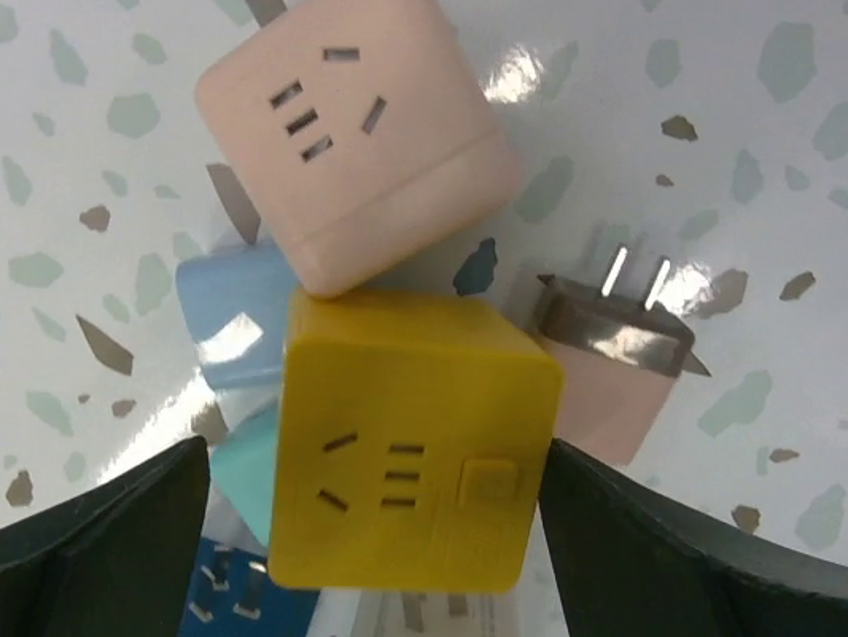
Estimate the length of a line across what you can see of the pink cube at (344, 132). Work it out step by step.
True size ≈ 5.5 cm
Opposite edges: (244, 187), (468, 66)
Size in the image = √((468 − 244)² + (187 − 66)²) = 255 px
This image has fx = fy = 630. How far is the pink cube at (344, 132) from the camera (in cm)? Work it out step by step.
Distance = focal length × true size ÷ size in the image = 630 × 5.5 ÷ 255 = 13.6 cm
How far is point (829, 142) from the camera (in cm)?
17.1
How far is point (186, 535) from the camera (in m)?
0.133
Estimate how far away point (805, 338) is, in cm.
19.0
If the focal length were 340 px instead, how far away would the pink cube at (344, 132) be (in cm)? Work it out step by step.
Distance = focal length × true size ÷ size in the image = 340 × 5.5 ÷ 255 = 7.3 cm
